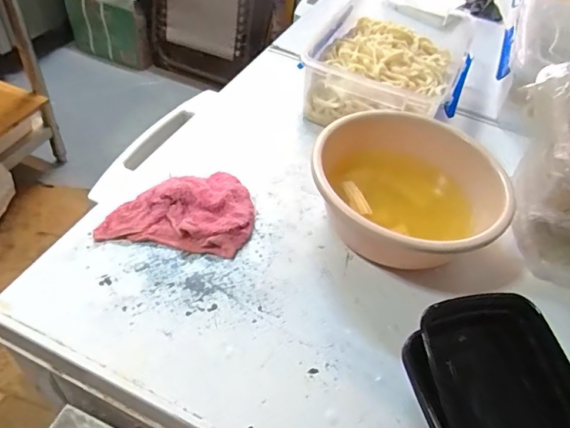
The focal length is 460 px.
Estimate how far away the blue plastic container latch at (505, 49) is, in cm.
88.8
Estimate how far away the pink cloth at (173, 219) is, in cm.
58.6
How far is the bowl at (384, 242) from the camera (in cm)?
58.6
